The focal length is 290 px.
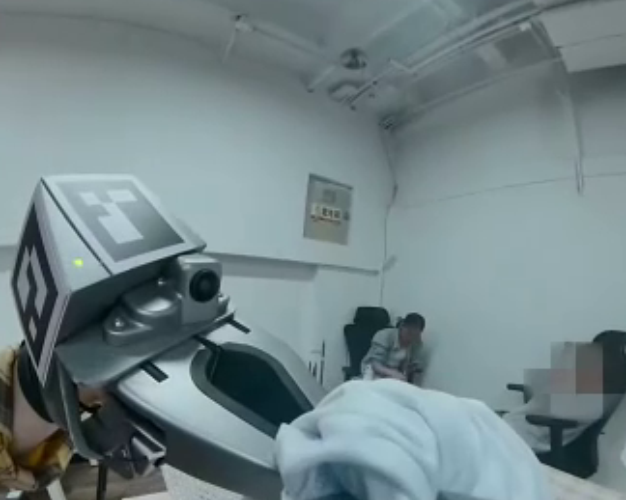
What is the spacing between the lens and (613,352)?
0.784 m

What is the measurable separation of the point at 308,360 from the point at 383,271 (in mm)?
1041

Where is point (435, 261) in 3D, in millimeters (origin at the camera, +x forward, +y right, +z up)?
(2116, 926, -58)

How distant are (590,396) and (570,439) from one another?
0.767 feet

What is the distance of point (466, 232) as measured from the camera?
1928mm

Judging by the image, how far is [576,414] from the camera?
689mm

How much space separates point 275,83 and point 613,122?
2282 millimetres

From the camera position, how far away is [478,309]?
5.636 feet

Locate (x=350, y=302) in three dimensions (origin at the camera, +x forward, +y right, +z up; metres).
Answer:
(2.446, 0.308, -0.434)

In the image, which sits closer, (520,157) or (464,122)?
(520,157)

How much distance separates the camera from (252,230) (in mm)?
2110

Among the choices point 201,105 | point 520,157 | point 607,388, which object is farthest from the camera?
point 201,105

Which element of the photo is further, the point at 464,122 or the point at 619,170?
the point at 464,122

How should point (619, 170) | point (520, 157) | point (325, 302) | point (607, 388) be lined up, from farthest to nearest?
point (325, 302) → point (520, 157) → point (619, 170) → point (607, 388)

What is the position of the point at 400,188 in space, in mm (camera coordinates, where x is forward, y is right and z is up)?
(2606, 760, 581)

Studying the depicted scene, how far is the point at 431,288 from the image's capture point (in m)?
2.103

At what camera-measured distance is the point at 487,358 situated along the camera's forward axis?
1572mm

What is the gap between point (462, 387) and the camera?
168.3cm

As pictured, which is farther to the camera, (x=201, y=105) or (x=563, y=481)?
(x=201, y=105)

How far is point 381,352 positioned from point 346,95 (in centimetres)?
210.4

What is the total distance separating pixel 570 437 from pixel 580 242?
43.66 inches

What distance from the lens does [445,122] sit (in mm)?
2289

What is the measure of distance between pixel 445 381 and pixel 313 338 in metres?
1.094
